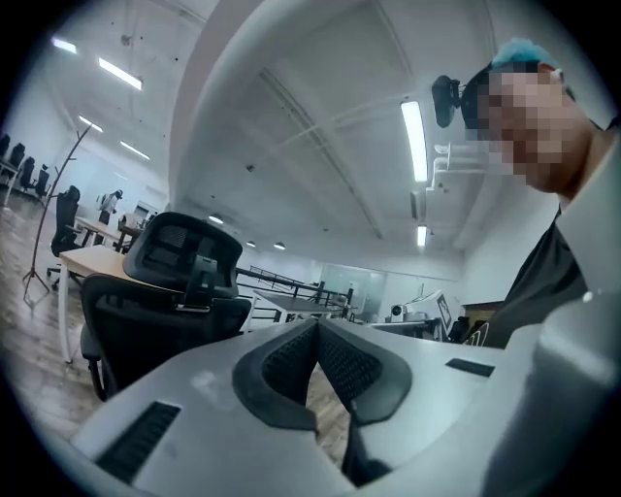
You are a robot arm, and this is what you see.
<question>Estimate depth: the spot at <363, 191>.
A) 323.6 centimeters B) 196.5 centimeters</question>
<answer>A</answer>
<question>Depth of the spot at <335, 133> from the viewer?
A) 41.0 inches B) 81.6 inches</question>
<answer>B</answer>
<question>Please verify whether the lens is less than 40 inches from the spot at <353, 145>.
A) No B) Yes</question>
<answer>A</answer>
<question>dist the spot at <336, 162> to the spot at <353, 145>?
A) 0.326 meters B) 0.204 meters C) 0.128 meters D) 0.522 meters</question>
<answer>D</answer>
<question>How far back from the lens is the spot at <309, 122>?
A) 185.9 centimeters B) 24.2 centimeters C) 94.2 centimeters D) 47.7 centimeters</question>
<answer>A</answer>
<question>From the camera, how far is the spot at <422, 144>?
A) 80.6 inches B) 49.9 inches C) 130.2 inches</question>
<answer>B</answer>
